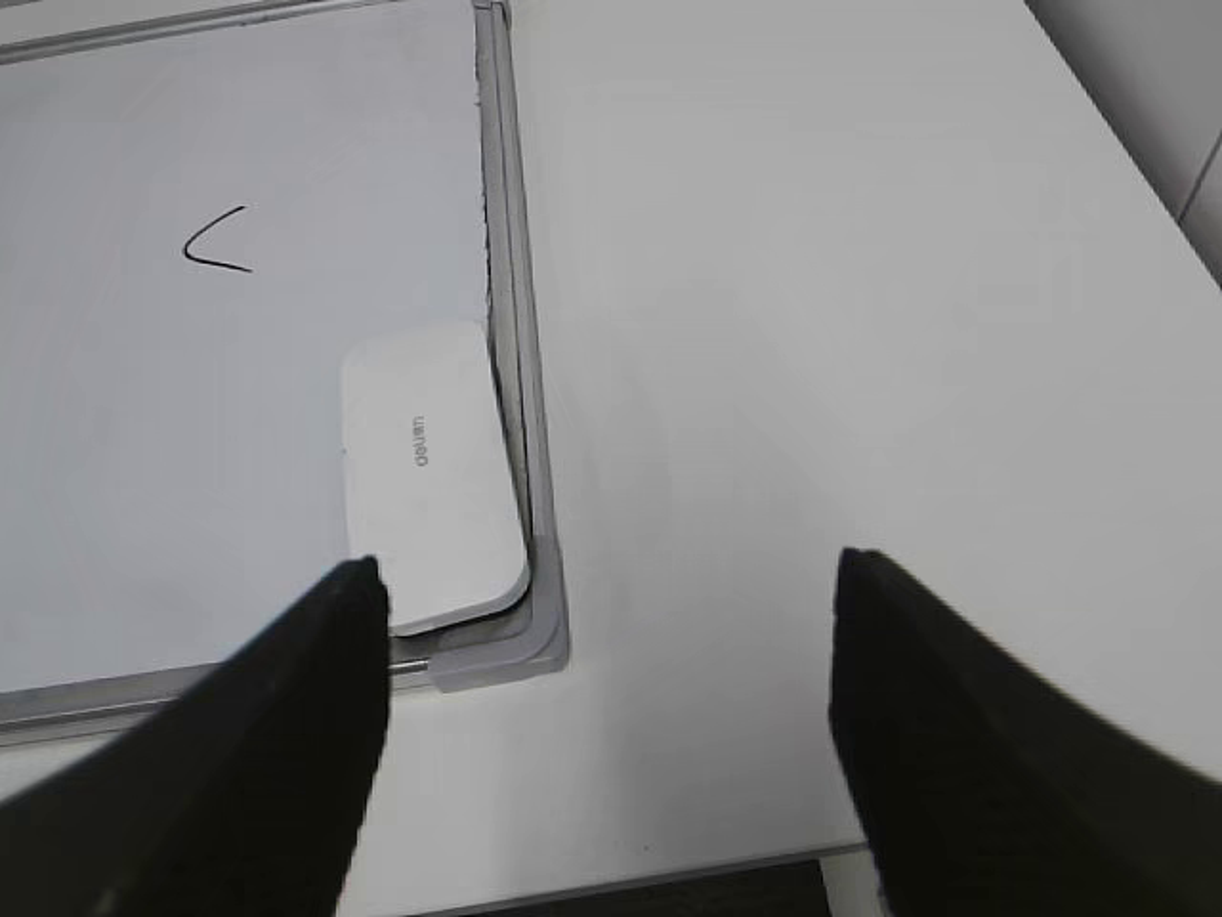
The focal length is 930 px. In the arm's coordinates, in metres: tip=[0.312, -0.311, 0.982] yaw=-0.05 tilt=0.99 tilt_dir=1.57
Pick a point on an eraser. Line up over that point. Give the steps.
Eraser: at (430, 472)
Where the gripper would land: (650, 848)
Gap right in the image ≈ -0.073 m
Gap up in the image ≈ 0.122 m
Image right, in the arm's axes = (cos(yaw), sin(yaw)) = (cos(-0.05), sin(-0.05)) = (0.999, -0.050)
Image up, in the arm's axes = (-sin(yaw), cos(yaw)) = (0.050, 0.999)
Move = gap right × image right + gap up × image up = -0.073 × (0.999, -0.050) + 0.122 × (0.050, 0.999) = (-0.067, 0.126) m
New position = tip + move = (0.312, -0.311) + (-0.067, 0.126) = (0.245, -0.185) m
Distance to move = √((-0.067)² + 0.126²) = 0.143 m
Lined up before the move (within 0.02 m)? 0.143 ≥ 0.02, so no
